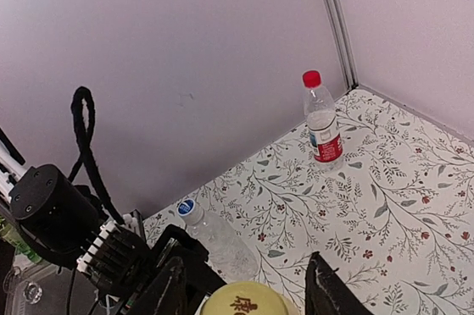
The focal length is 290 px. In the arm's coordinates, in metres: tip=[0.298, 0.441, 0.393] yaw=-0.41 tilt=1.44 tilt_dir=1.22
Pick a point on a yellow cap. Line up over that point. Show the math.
Yellow cap: at (244, 310)
Going straight down, the gripper lands: below the picture
Error right in the picture ≈ 0.001 m
Error up in the picture ≈ -0.018 m (as if seen from straight overhead; perspective puts the point's pixel above the landing spot)
Picture right, in the arm's axes = (cos(yaw), sin(yaw)) = (cos(-0.41), sin(-0.41)) = (0.917, -0.399)
Picture up, in the arm's axes = (-sin(yaw), cos(yaw)) = (0.399, 0.917)
Move = error right × picture right + error up × picture up = 0.001 × (0.917, -0.399) + (-0.018) × (0.399, 0.917) = (-0.006, -0.017) m
Target = tip + move = (0.298, 0.441) + (-0.006, -0.017) = (0.292, 0.424) m
Length of the move = √((-0.006)² + (-0.017)²) = 0.018 m
Already lined up (within 0.02 m)? 0.018 < 0.02, so yes
